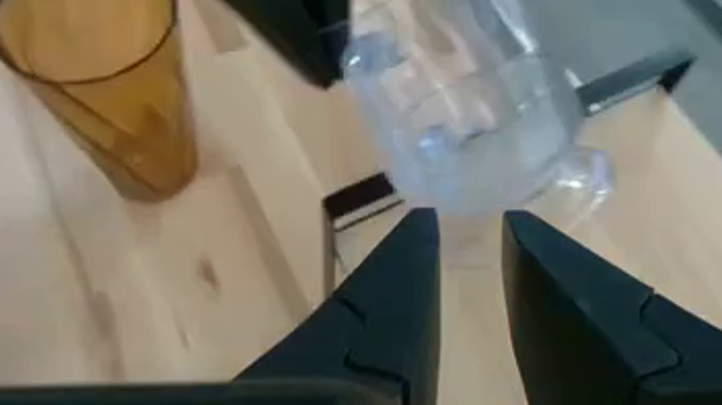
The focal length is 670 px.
How far does the TCP still need to travel forward to reach the level of the tall amber translucent tumbler at (85, 19)?
(1) 28.3cm
(2) 110.3cm
(3) 55.8cm

1

I'm aiming for the tall amber translucent tumbler at (85, 19): left or right from here?
(1) left
(2) right

1

